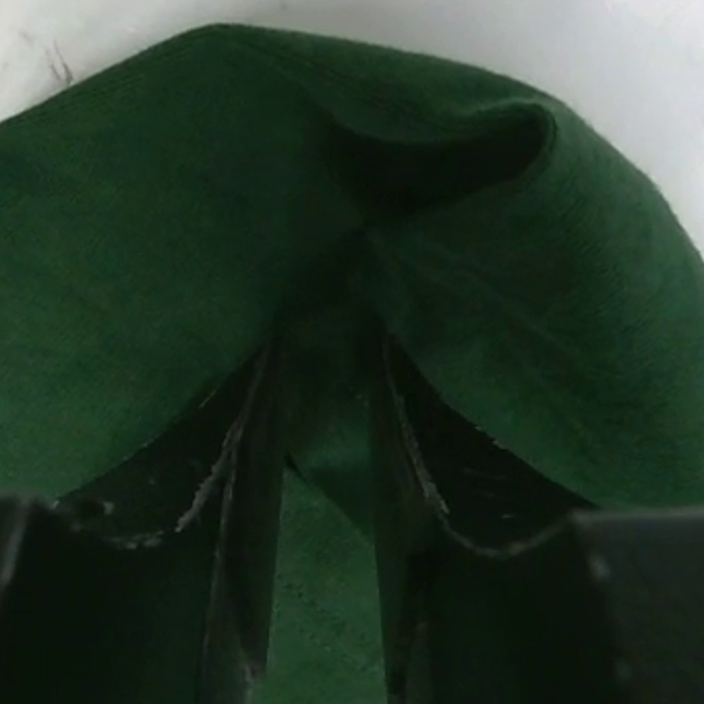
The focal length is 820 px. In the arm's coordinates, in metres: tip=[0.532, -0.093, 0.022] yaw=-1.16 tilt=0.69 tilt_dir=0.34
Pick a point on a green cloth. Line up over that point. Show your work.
Green cloth: pixel (245, 187)
Going straight down, the gripper lands at: (323, 354)
Offset right in the image ≈ -0.014 m
Offset up in the image ≈ 0.031 m
Image right, in the arm's axes = (cos(yaw), sin(yaw)) = (cos(-1.16), sin(-1.16)) = (0.399, -0.917)
Image up, in the arm's axes = (-sin(yaw), cos(yaw)) = (0.917, 0.399)
Move = offset right * image right + offset up * image up = -0.014 * (0.399, -0.917) + 0.031 * (0.917, 0.399) = (0.023, 0.025) m
Goal = tip + move = (0.532, -0.093) + (0.023, 0.025) = (0.555, -0.068) m
Length of the move = sqrt(0.023^2 + 0.025^2) = 0.034 m
Already lined up (within 0.02 m)? 0.034 >= 0.02, so no
